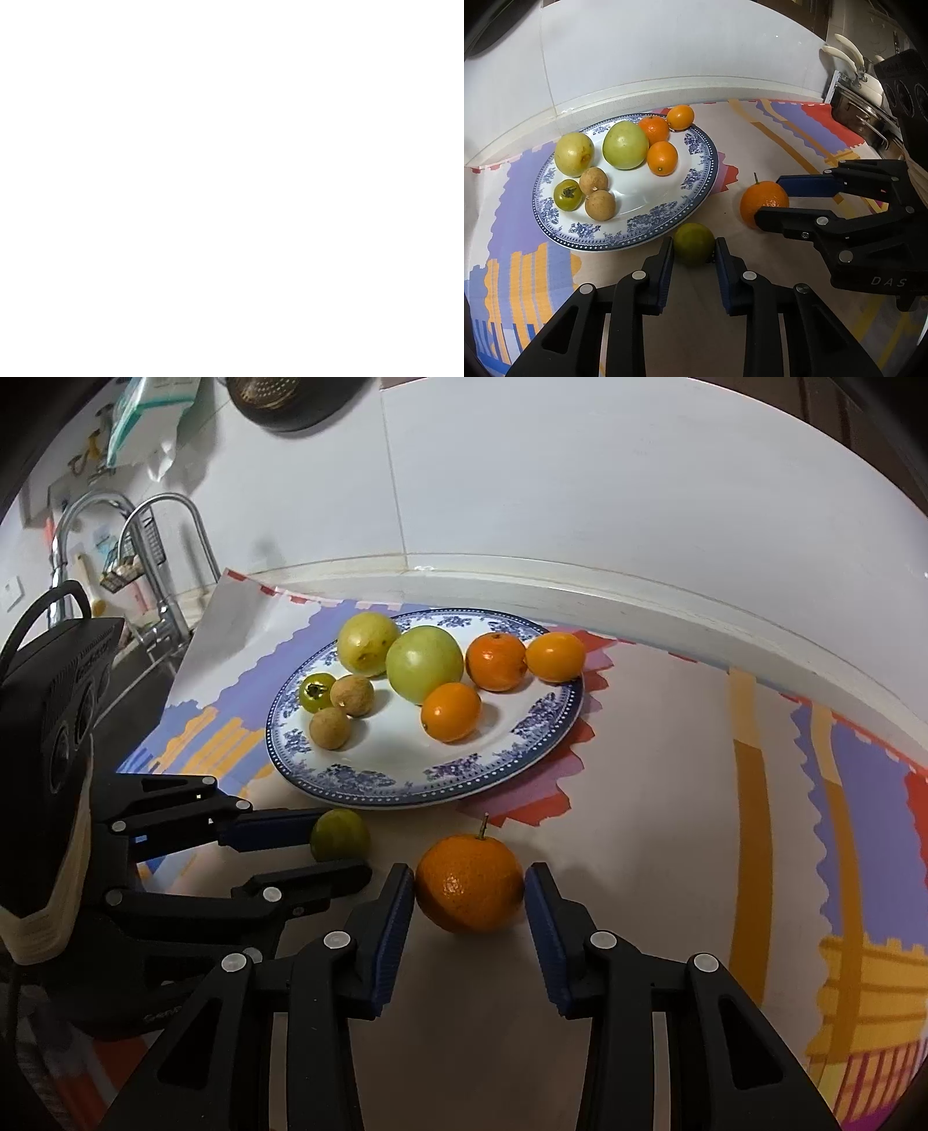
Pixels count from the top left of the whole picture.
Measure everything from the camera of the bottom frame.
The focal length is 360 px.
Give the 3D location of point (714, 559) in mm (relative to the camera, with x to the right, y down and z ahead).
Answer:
(182, -161, 182)

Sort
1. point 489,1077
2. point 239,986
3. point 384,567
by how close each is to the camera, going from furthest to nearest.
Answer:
point 384,567 → point 489,1077 → point 239,986

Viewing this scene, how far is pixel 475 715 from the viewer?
19.3 centimetres

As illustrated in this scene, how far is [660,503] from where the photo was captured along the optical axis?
0.569 feet

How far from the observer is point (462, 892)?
10.9cm

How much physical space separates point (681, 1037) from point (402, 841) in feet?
0.465

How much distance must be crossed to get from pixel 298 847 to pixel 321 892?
0.054m

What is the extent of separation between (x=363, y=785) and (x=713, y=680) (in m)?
0.257

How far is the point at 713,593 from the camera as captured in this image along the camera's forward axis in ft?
0.663

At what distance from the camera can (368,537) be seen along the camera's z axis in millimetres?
301

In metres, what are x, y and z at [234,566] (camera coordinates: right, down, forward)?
(-0.378, -0.337, 0.407)

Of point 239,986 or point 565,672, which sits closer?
point 239,986

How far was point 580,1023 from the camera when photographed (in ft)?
0.349

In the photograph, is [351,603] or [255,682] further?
[351,603]

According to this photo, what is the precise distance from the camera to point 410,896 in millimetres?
112

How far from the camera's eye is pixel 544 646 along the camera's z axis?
0.201 metres

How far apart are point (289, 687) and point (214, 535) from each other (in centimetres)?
43.8
